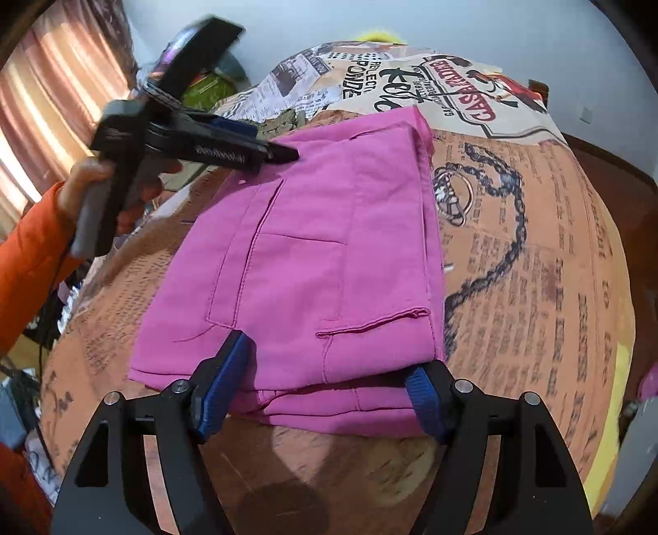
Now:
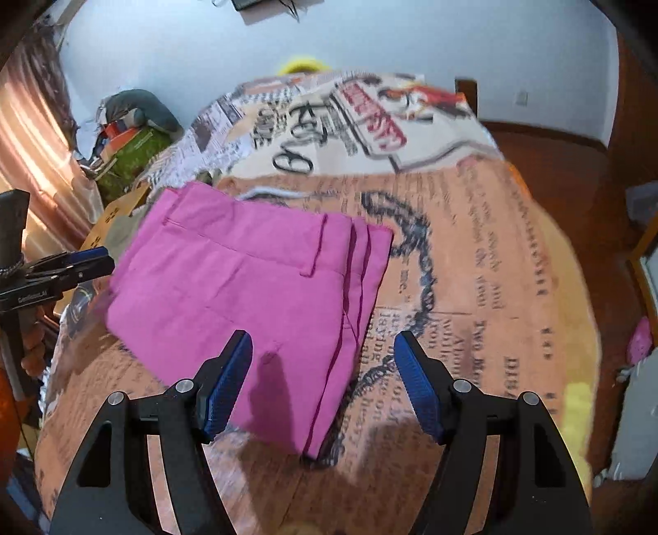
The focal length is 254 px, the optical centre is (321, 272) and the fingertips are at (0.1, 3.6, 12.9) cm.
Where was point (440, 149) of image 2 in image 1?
[525, 129]
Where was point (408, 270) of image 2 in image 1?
[506, 208]
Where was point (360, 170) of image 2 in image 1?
[457, 129]
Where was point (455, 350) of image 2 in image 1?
[543, 276]
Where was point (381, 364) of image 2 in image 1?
[485, 276]
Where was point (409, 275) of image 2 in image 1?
[506, 212]
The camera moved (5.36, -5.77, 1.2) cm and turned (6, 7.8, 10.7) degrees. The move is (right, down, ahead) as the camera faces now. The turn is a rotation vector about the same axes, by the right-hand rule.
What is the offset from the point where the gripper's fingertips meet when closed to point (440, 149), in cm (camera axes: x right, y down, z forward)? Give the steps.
In image 1: (525, 129)
Lens distortion: too large to triangulate
Depth by eye ≈ 23.5 cm
Right of the camera ≈ 13.2 cm
Down from the camera ≈ -13.6 cm
From the fingertips = (right, down, depth) − fingertips = (13.2, -13.6, 23.5) − (0.1, 3.6, 12.9) = (13.1, -17.2, 10.6) cm
Between the fingers? no
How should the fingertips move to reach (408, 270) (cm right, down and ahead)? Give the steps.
In image 1: (506, 208)
Lens distortion: too large to triangulate
Depth by eye ≈ 17.3 cm
Right of the camera ≈ 6.2 cm
Down from the camera ≈ -0.1 cm
From the fingertips = (right, down, depth) − fingertips = (6.2, -0.1, 17.3) − (0.1, 3.6, 12.9) = (6.1, -3.7, 4.4) cm
Between the fingers? no
